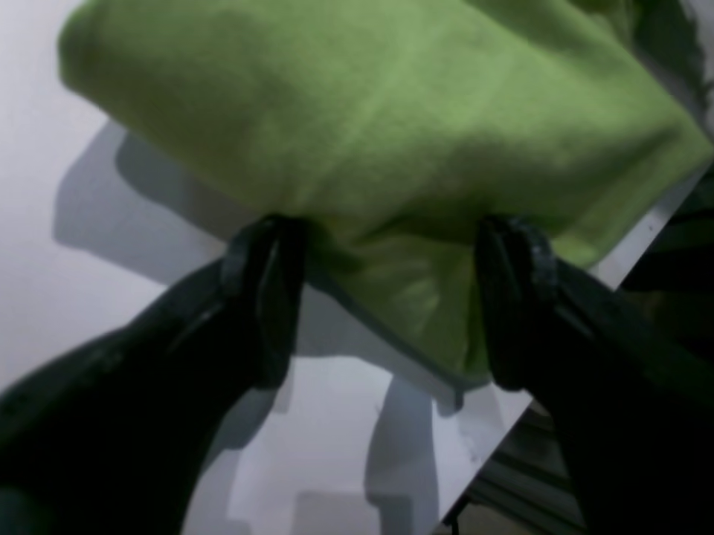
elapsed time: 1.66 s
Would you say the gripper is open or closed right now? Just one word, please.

Open

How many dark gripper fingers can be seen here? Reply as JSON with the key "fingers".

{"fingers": 2}

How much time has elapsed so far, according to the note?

The elapsed time is 1.66 s.

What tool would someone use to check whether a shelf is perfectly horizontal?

A spirit level

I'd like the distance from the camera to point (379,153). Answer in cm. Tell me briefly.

Roughly 8.3cm.

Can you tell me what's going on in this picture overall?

A piece of green fabric lies partly bunched up on a pale, flat surface, with two dark, blurry gripper fingers reaching in from the bottom of the view. Shadows fall across the surface, and beyond its edge on the right the background is dark.

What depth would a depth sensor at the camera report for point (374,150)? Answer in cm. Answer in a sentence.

The camera is 8.3cm from point (374,150).

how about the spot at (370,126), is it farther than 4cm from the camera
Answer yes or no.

yes

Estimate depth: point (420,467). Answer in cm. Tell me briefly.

Depth: 12.1cm.

